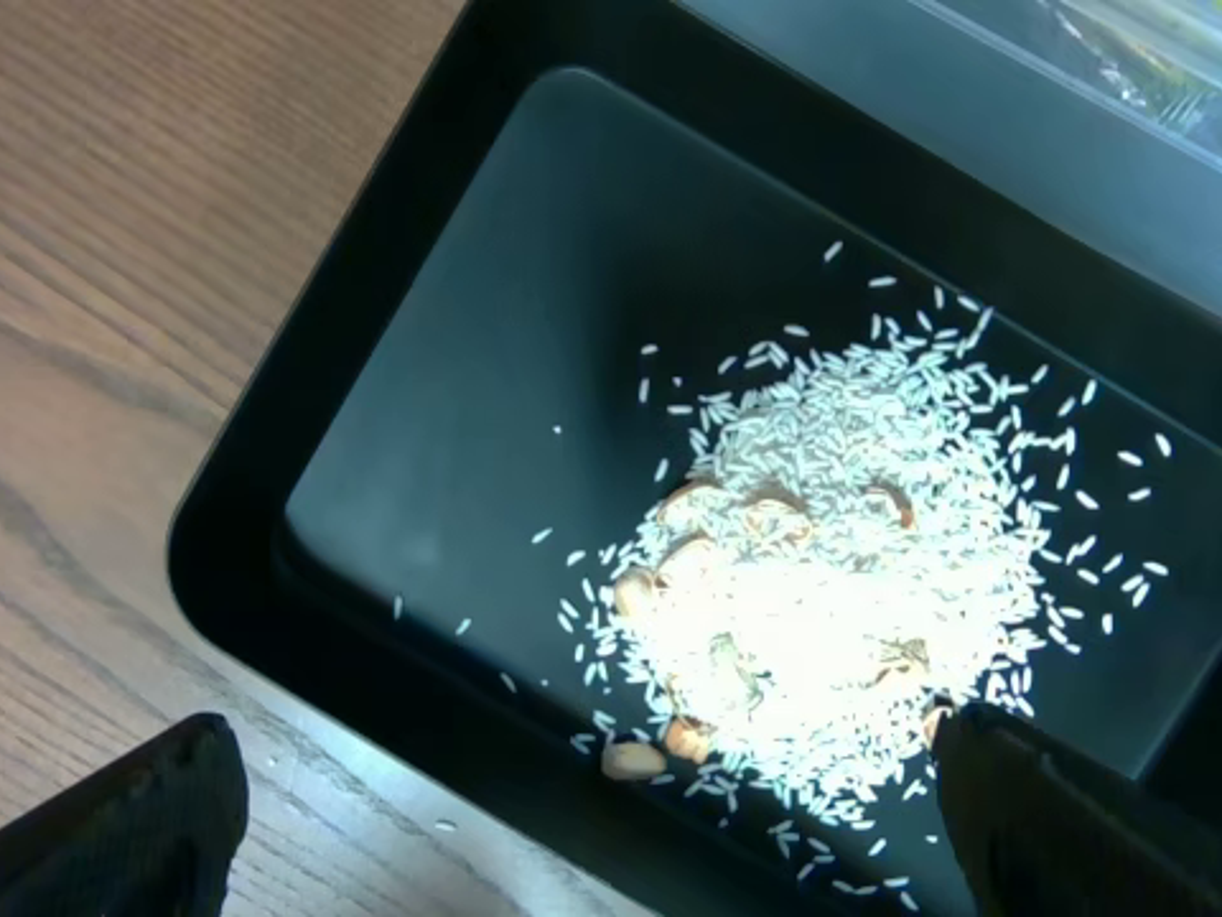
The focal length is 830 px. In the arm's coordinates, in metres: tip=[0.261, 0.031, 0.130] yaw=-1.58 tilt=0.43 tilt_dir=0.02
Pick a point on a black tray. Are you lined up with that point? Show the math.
Black tray: at (673, 177)
Spot straight below the gripper: (584, 569)
Error right in the picture ≈ 0.023 m
Error up in the picture ≈ 0.109 m
Picture right, in the arm's axes = (cos(yaw), sin(yaw)) = (cos(-1.58), sin(-1.58)) = (-0.009, -1.000)
Picture up, in the arm's axes = (-sin(yaw), cos(yaw)) = (1.000, -0.009)
Move = error right · picture right + error up · picture up = 0.023 · (-0.009, -1.000) + 0.109 · (1.000, -0.009) = (0.109, -0.024) m
New position = tip + move = (0.261, 0.031) + (0.109, -0.024) = (0.370, 0.007) m
Distance to move = √(0.109² + (-0.024)²) = 0.112 m
Lined up (within 0.02 m)? 0.112 ≥ 0.02, so no
